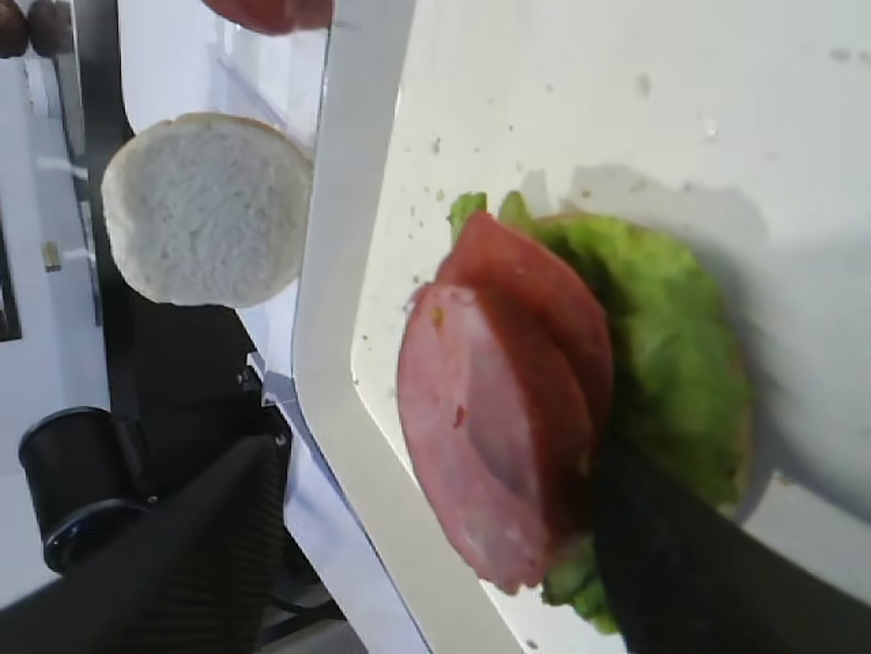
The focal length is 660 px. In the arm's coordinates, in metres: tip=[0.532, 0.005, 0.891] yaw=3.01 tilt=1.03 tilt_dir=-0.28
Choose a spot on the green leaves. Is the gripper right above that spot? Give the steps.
Green leaves: at (666, 354)
Spot straight below the gripper: (506, 469)
Offset right in the picture ≈ 0.012 m
Offset up in the picture ≈ 0.023 m
Picture right, in the arm's axes = (cos(yaw), sin(yaw)) = (cos(3.01), sin(3.01)) = (-0.991, 0.131)
Picture up, in the arm's axes = (-sin(yaw), cos(yaw)) = (-0.131, -0.991)
Move = offset right * picture right + offset up * picture up = 0.012 * (-0.991, 0.131) + 0.023 * (-0.131, -0.991) = (-0.015, -0.021) m
Goal = tip + move = (0.532, 0.005) + (-0.015, -0.021) = (0.517, -0.016) m
Length of the move = sqrt((-0.015)^2 + (-0.021)^2) = 0.026 m
Lined up (within 0.02 m)? 0.026 >= 0.02, so no
